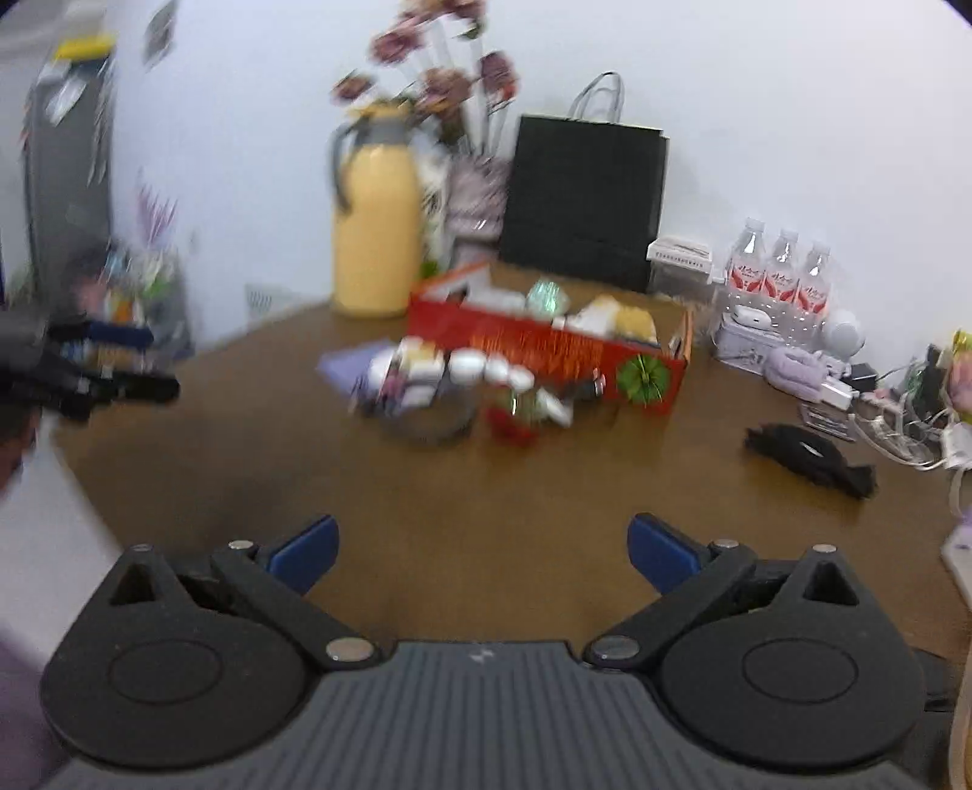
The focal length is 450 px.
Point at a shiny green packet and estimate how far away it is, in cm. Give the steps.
Position in the image: (545, 293)
Endpoints: (526, 297), (568, 302)
Span in the image = sqrt((568 - 526)^2 + (302 - 297)^2) = 42 px
Physical span ≈ 6.2 cm
Depth = focal length * physical span / span in the image = 450 * 6.2 / 42 = 66.4 cm
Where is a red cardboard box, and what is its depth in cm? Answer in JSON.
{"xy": [547, 346], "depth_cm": 47.5}
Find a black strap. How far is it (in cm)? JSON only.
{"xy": [808, 453], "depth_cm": 36.8}
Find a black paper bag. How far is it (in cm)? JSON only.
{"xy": [582, 201], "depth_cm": 64.3}
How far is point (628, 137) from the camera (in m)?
0.561
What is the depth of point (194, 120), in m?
1.137
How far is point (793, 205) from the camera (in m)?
0.560
